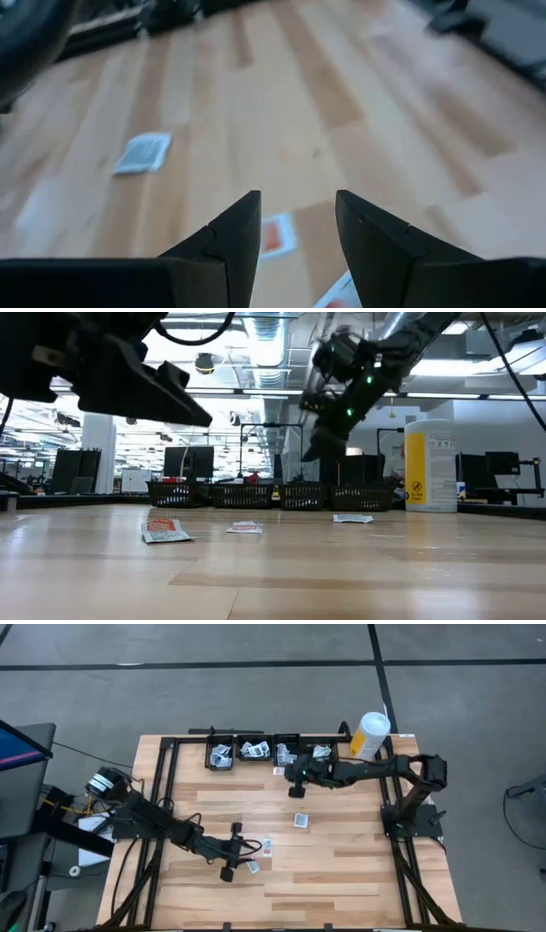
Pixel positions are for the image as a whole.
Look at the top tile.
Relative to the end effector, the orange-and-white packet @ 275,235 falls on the left.
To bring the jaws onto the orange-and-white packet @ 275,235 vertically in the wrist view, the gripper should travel 68 mm down.
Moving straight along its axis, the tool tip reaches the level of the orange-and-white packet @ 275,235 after 75 mm.
